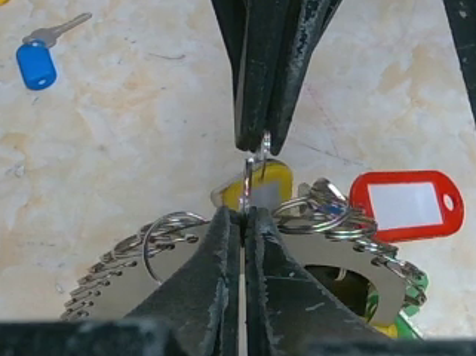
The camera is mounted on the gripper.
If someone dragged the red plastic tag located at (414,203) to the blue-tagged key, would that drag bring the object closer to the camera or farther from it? farther
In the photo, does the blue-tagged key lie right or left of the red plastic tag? left
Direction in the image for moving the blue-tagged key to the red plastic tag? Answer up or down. down
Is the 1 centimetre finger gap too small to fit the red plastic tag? yes
